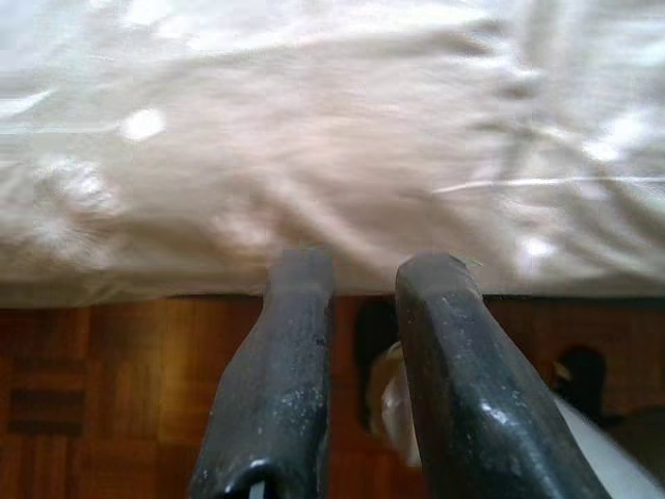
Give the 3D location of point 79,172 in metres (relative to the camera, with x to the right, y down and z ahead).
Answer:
(-0.158, -0.049, 0.262)

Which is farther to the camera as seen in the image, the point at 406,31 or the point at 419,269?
the point at 406,31

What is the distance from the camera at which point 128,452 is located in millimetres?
759

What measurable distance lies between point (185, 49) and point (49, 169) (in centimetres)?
11.4

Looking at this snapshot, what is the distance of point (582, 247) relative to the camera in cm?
25.3

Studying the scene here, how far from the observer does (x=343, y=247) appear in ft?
0.843

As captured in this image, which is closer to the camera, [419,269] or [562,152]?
[419,269]

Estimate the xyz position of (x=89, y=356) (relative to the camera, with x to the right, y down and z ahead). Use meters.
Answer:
(-0.451, 0.197, 0.778)

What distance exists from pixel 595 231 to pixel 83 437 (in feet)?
2.903

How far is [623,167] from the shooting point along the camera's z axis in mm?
243

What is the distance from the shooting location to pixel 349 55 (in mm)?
254

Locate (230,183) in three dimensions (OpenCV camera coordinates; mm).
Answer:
(-63, -40, 255)

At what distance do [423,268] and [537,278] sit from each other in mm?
201

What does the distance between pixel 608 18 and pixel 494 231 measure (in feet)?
0.471

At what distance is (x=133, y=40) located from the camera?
26.3 cm

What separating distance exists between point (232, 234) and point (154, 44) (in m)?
0.130

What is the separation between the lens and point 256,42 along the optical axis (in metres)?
0.259

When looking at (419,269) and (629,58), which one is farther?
(629,58)

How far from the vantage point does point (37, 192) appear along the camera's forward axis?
264mm

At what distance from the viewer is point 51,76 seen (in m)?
0.265

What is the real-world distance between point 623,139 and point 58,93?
1.133 feet
